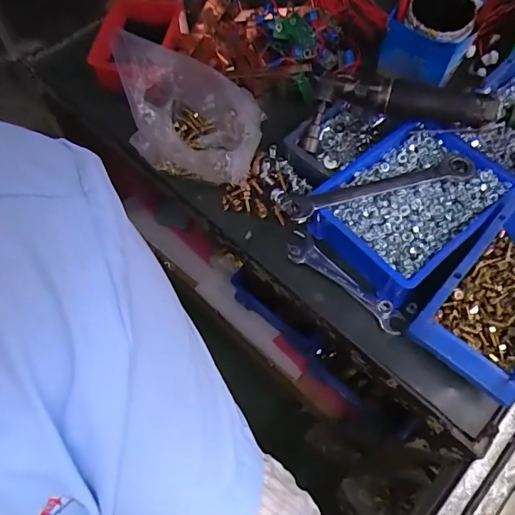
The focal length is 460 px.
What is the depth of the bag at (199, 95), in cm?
55.9
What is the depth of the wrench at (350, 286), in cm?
51.1
